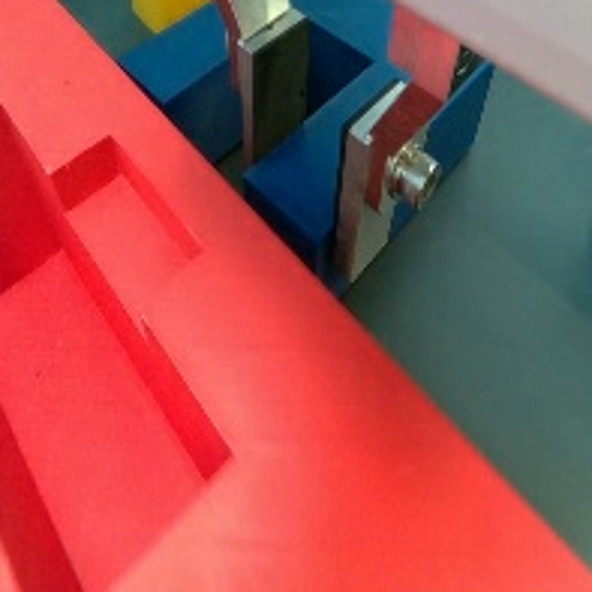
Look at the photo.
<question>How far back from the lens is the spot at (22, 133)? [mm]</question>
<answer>118 mm</answer>
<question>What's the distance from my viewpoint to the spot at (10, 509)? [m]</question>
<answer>0.087 m</answer>
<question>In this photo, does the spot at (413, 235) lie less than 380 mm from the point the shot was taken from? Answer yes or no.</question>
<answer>yes</answer>
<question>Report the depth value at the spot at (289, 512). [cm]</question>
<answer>7.3 cm</answer>
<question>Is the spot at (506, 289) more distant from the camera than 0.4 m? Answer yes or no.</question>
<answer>no</answer>
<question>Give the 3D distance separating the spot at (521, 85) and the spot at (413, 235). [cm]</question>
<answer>9.5 cm</answer>
